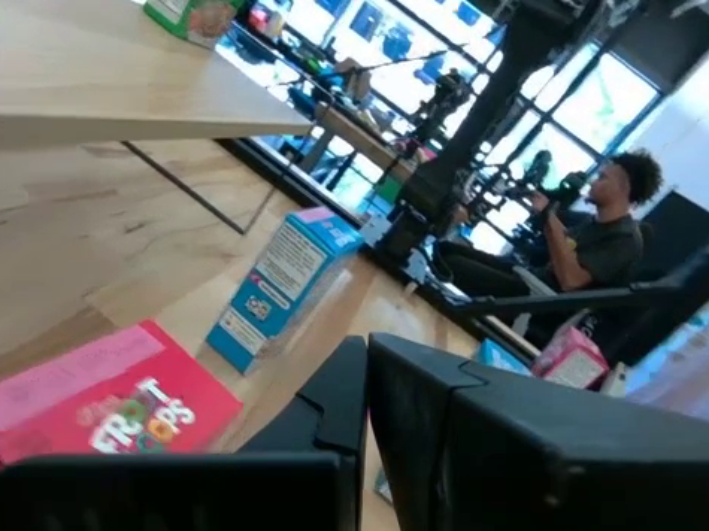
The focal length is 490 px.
(1) Tell me the horizontal and vertical moves to align the end effector with the green box seen at column 200, row 24. Answer in cm. A rough figure will do.
Solution: 12 cm left / 12 cm up.
(2) Distance the end effector must still advance to draw level with the green box seen at column 200, row 24 in cm? A rough figure will do.
Solution: 39 cm.
